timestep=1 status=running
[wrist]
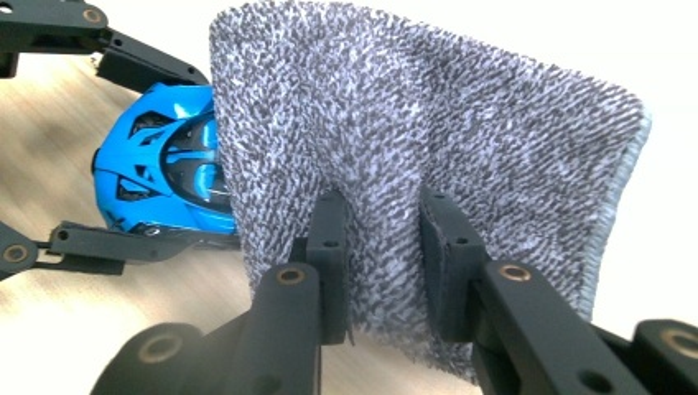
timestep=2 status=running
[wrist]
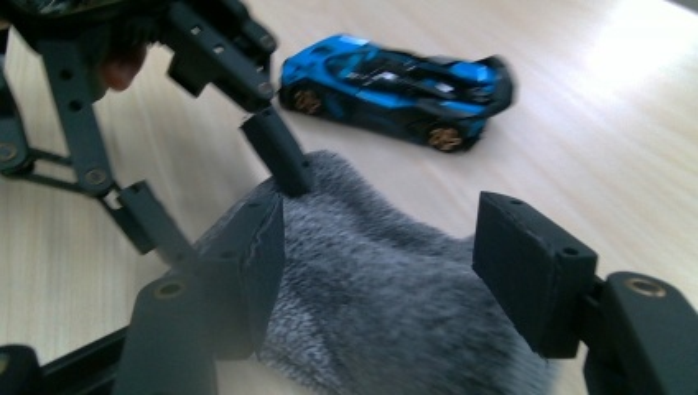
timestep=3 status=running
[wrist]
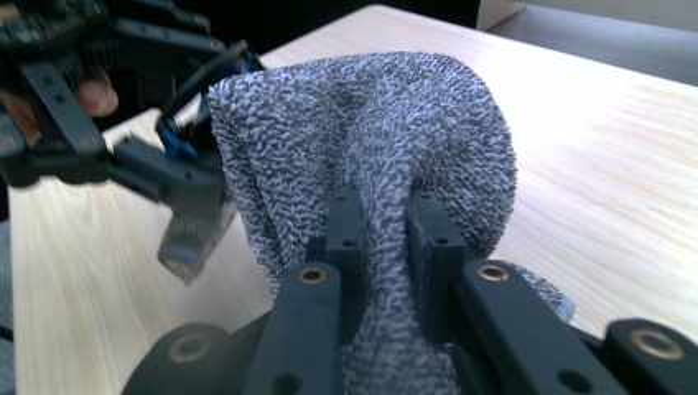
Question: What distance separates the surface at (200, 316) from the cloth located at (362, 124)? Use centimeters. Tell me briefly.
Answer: Straight line: 21.7 cm.

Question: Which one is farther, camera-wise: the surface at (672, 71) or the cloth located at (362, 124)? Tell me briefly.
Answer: Probably the surface at (672, 71).

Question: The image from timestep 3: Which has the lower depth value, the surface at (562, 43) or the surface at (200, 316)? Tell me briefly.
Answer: The surface at (200, 316) is nearer the lens.

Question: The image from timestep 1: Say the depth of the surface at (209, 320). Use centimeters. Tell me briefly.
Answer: About 14.1 cm.

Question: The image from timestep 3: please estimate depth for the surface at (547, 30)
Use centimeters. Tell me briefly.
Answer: The depth is 145.1 cm.

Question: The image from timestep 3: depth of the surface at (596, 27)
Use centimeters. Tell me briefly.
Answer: Roughly 131.7 cm.

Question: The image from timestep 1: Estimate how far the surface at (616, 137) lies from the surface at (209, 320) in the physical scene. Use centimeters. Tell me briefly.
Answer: I get 14.6 cm.

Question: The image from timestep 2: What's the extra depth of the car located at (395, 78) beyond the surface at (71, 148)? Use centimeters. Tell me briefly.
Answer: Around 10.9 cm deeper.

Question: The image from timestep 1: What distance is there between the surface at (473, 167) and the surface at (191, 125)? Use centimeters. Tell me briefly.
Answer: ~10.7 cm

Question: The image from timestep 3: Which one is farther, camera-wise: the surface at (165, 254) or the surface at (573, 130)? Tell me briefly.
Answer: The more distant is the surface at (573, 130).

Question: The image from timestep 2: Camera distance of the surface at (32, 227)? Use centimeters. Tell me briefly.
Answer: Looks like 17.7 cm.

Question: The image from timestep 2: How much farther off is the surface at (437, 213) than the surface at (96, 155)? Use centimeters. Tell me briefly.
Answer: The gap is 7.9 cm.

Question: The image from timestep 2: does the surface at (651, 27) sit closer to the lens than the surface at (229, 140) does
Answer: No.

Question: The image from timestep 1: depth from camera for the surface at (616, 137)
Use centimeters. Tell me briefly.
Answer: I'd estimate 8.5 cm.

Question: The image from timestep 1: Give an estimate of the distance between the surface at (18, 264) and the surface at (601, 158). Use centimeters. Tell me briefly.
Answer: 16.0 cm

